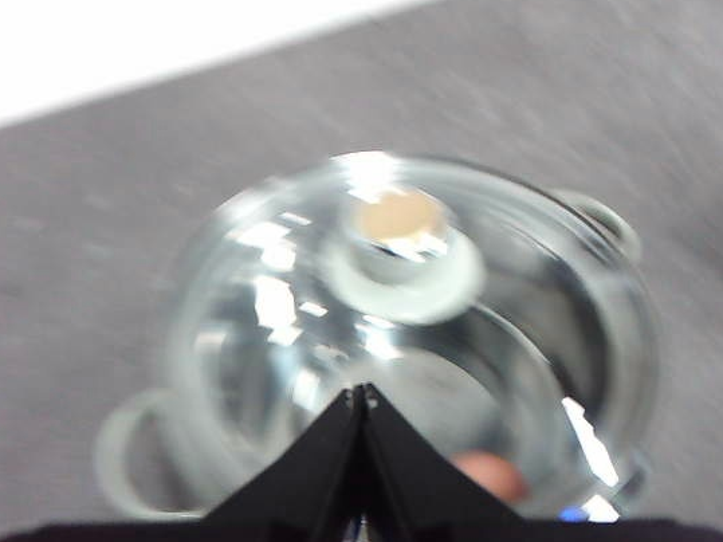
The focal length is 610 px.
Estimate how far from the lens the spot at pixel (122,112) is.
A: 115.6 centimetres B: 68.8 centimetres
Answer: B
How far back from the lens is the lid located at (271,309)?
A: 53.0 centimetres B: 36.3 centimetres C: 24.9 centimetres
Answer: B
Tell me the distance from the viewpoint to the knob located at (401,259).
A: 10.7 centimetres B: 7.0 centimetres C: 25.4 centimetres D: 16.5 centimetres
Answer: C
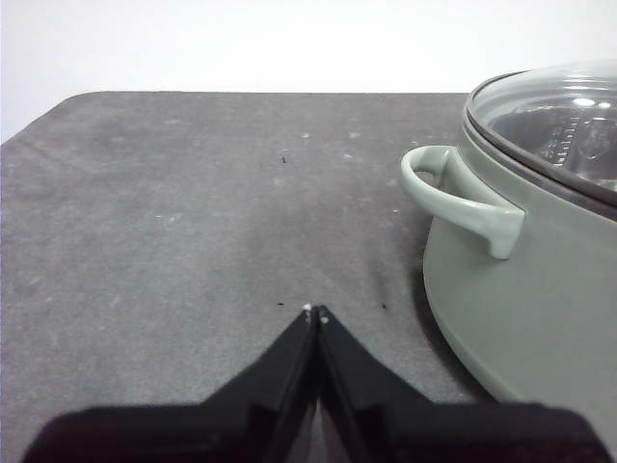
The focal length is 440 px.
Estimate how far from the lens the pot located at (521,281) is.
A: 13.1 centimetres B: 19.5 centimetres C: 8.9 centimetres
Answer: B
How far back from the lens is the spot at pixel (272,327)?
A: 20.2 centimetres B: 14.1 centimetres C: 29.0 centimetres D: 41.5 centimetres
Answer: C
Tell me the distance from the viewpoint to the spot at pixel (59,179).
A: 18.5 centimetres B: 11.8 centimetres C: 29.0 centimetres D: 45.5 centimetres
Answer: D
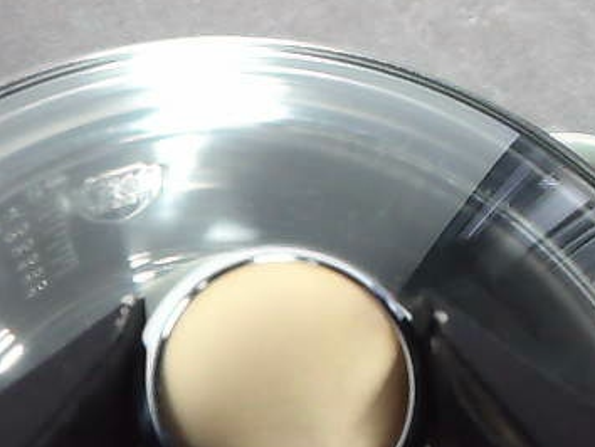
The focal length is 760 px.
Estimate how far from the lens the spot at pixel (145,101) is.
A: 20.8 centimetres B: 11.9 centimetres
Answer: A
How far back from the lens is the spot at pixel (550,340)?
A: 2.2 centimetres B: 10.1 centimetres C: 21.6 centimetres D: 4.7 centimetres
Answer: C
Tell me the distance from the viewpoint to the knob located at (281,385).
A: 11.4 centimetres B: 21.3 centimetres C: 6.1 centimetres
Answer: A
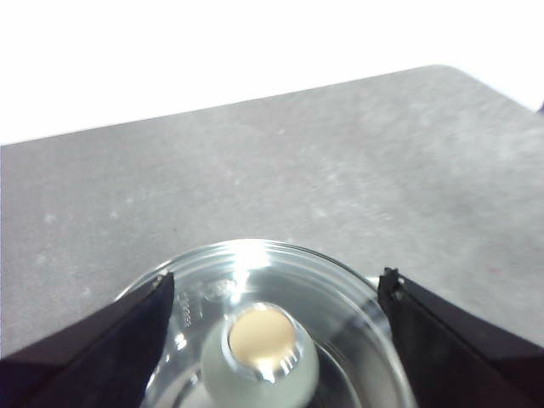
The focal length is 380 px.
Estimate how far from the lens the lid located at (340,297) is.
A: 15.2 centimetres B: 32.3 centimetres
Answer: B
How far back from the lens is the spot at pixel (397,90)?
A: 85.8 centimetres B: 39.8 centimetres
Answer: A
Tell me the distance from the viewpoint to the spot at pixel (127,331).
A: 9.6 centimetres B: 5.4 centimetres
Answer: A
